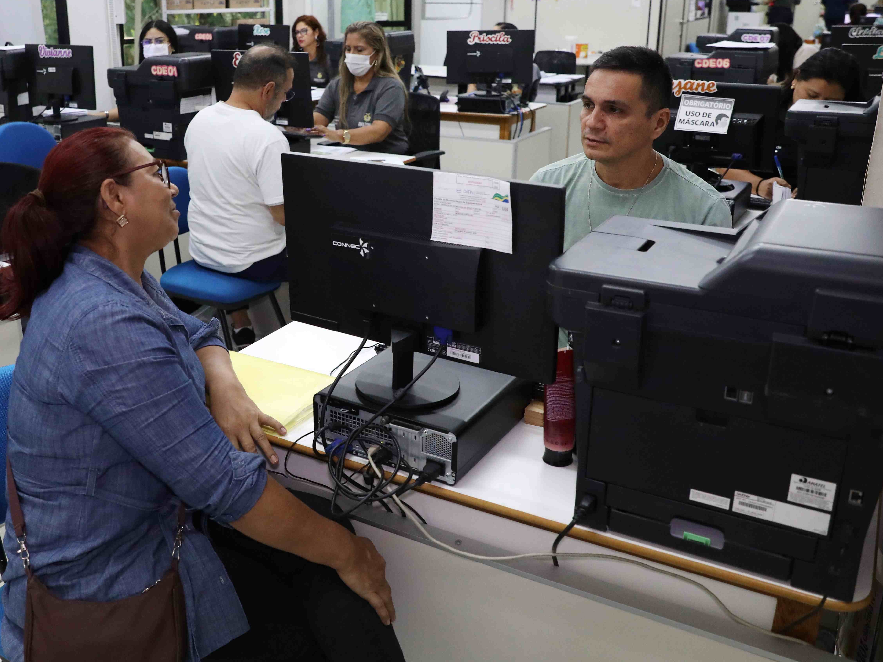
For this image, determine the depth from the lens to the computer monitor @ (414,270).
1.85 m
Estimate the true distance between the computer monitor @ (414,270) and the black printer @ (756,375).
0.58 m
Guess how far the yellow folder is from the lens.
2.14 m
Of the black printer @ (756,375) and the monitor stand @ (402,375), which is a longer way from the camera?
the monitor stand
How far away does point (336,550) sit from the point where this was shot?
1.86 m
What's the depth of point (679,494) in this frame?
1.64 m
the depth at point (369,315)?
1.94 m
